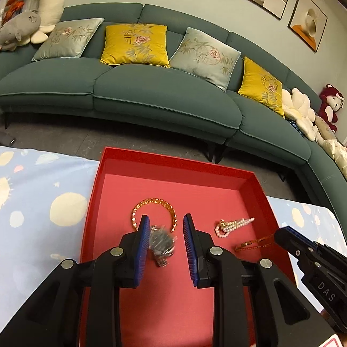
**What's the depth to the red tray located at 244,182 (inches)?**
10.8 in.

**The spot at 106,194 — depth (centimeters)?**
20.2 cm.

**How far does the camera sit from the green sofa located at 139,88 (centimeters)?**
61.8 cm.

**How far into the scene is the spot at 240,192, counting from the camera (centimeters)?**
28.6 cm.

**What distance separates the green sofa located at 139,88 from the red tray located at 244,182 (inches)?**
22.4 in.

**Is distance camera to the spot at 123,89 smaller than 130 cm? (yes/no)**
Yes.

